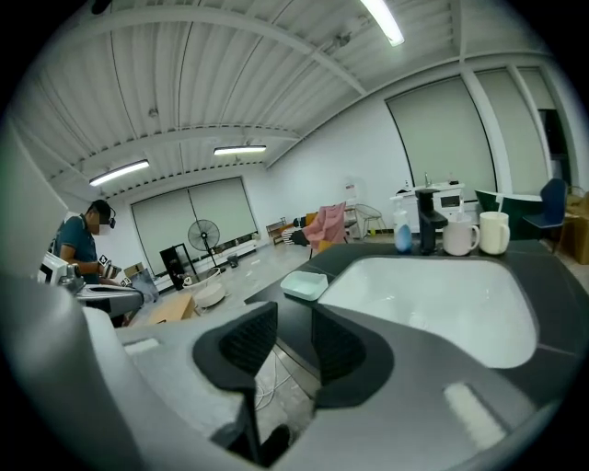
camera-to-dish at (305, 285) distance: 0.37 metres
the spot at pixel (399, 299) depth: 0.23 metres
the spot at pixel (380, 217)/the spot at pixel (340, 166) farther from lens: the spot at pixel (340, 166)
3D dist the dish at (305, 285) to the spot at pixel (365, 156): 2.98 metres
lens-to-spot at pixel (365, 156) distance: 2.39 metres
Euclidean distance the spot at pixel (380, 217) to the spot at pixel (399, 299): 2.71 metres
